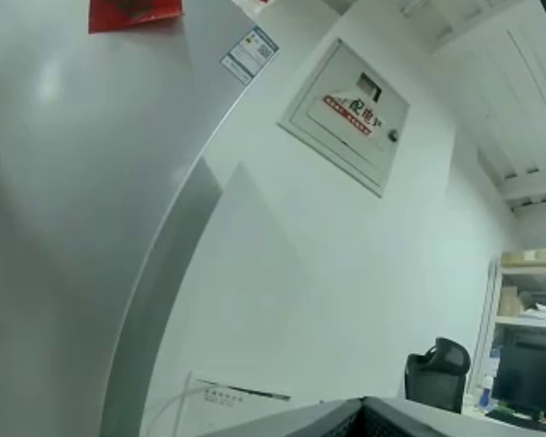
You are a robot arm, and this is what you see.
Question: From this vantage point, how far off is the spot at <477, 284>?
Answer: roughly 145.2 cm

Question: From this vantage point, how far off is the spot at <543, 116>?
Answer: roughly 119.6 cm

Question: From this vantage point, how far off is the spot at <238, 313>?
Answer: roughly 69.3 cm

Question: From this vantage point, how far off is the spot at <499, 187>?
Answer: roughly 190.4 cm

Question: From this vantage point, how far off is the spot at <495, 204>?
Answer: roughly 177.7 cm

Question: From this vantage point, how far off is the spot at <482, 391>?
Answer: roughly 98.2 cm

